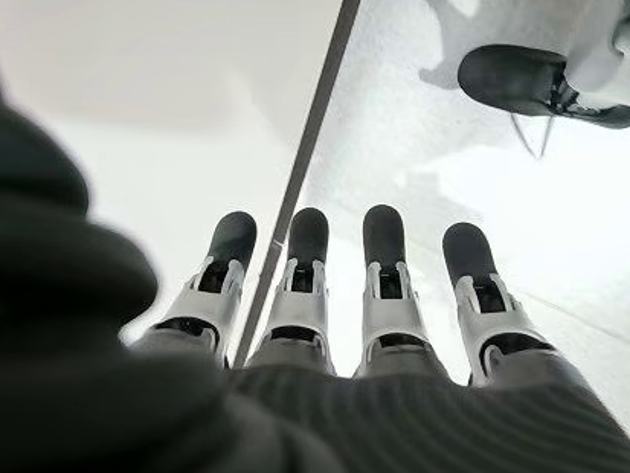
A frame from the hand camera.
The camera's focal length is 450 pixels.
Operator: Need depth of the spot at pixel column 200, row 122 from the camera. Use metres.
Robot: 0.379 m
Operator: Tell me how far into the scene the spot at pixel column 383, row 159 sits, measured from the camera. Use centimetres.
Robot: 57.4 cm
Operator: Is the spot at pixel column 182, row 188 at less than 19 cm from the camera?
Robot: no
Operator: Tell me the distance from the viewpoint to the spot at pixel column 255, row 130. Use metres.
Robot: 0.446 m
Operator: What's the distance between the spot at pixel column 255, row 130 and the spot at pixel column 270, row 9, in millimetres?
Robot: 110 mm
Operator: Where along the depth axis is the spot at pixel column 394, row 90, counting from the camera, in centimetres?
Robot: 54.9 cm
